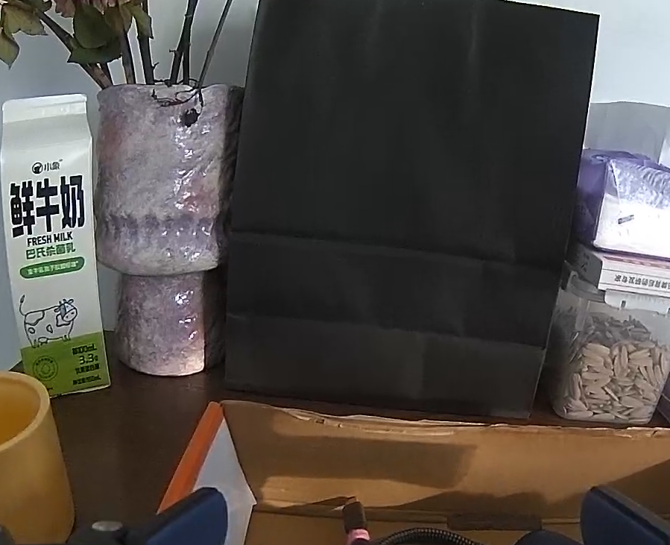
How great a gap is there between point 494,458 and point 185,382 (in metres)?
0.272

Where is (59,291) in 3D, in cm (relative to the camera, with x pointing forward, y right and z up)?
(38.8, -21.0, -0.8)

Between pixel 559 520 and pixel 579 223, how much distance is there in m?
0.216

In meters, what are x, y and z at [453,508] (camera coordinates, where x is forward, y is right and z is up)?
(0.293, 0.066, -0.134)

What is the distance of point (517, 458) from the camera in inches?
11.08

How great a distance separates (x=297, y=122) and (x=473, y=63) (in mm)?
133

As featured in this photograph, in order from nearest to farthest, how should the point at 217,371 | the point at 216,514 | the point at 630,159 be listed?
1. the point at 216,514
2. the point at 630,159
3. the point at 217,371

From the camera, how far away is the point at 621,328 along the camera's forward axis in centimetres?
39.7

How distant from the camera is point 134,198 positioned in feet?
1.320

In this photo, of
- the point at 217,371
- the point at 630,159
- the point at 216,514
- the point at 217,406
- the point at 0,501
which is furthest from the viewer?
the point at 217,371

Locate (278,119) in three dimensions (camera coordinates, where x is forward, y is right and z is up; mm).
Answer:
(399, -43, 113)

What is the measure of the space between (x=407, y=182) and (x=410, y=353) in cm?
13.2

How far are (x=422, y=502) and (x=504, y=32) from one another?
323 mm

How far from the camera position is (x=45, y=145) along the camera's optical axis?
361mm

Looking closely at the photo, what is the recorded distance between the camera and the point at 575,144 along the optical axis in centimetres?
36.6

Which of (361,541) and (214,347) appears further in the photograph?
(214,347)

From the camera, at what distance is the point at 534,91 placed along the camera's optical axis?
0.367 metres

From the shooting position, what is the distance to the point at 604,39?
0.447 m

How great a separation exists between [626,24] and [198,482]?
1.687 feet

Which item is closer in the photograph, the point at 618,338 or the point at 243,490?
the point at 243,490

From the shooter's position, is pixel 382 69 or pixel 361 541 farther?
pixel 382 69

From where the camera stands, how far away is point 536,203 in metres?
0.383

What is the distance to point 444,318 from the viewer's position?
41.7 centimetres
